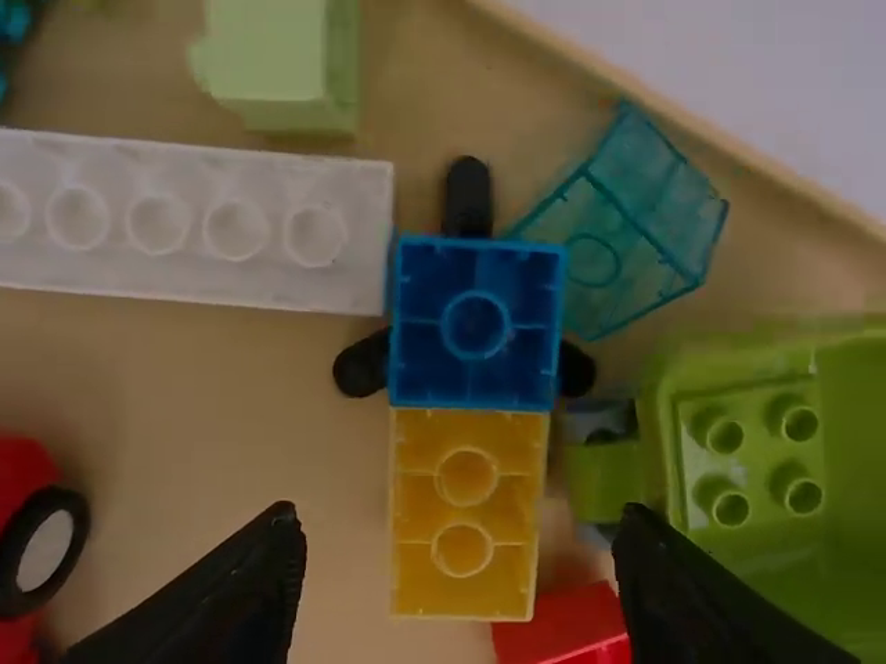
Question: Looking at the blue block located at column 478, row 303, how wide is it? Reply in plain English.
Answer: The blue block located at column 478, row 303 is roughly 0.031 m across.

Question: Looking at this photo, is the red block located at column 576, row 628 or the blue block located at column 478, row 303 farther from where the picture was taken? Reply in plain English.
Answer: Between the blue block located at column 478, row 303 and the red block located at column 576, row 628, the one that lies farther from the camera is the red block.

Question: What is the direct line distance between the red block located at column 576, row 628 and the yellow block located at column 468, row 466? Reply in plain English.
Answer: The distance from the red block located at column 576, row 628 to the yellow block located at column 468, row 466 is 0.051 m.

